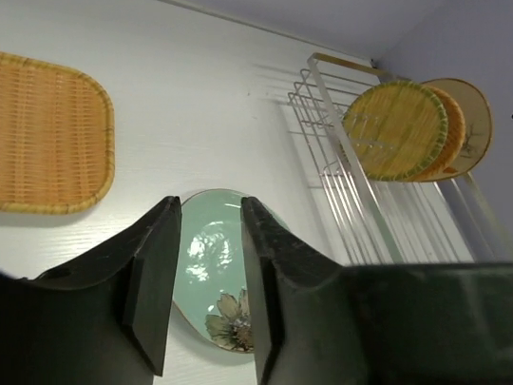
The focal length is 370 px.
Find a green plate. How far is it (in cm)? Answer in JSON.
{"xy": [209, 295], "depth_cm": 41.6}
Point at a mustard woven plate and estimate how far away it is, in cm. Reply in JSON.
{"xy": [15, 130], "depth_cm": 38.7}
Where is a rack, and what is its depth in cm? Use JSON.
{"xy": [380, 222], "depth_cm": 49.7}
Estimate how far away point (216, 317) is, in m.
0.403
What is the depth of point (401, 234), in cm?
65.9
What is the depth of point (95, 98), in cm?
45.9
